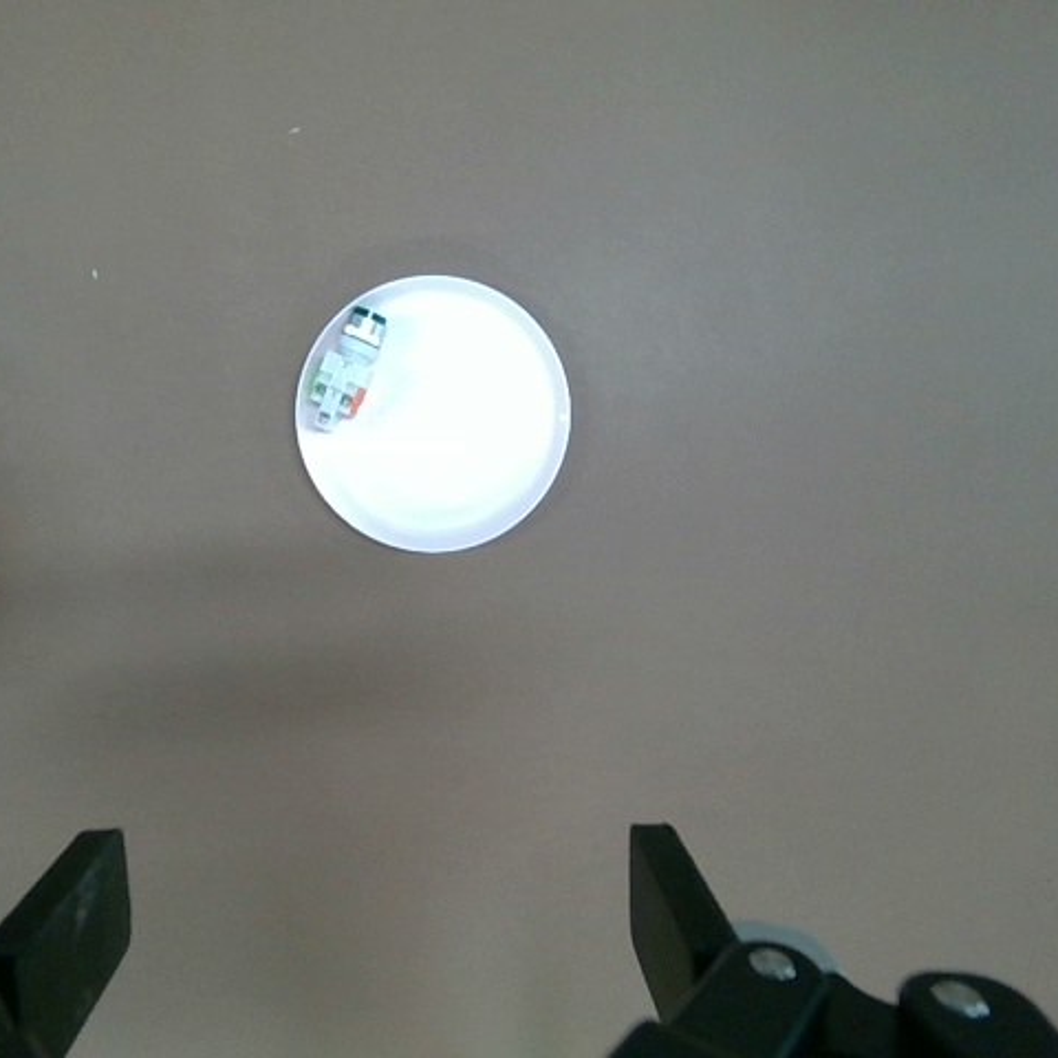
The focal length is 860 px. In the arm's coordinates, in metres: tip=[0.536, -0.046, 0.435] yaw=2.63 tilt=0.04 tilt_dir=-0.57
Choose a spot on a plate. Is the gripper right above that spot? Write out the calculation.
Plate: pixel (452, 450)
Going straight down, the gripper lands at: (437, 548)
Error right in the image ≈ 0.011 m
Error up in the image ≈ 0.067 m
Image right, in the arm's axes = (cos(yaw), sin(yaw)) = (cos(2.63), sin(2.63)) = (-0.872, 0.490)
Image up, in the arm's axes = (-sin(yaw), cos(yaw)) = (-0.490, -0.872)
Move = error right * image right + error up * image up = 0.011 * (-0.872, 0.490) + 0.067 * (-0.490, -0.872) = (-0.042, -0.053) m
New position = tip + move = (0.536, -0.046) + (-0.042, -0.053) = (0.494, -0.099) m
Length of the move = sqrt((-0.042)^2 + (-0.053)^2) = 0.068 m
Lined up (within 0.02 m)? 0.068 >= 0.02, so no
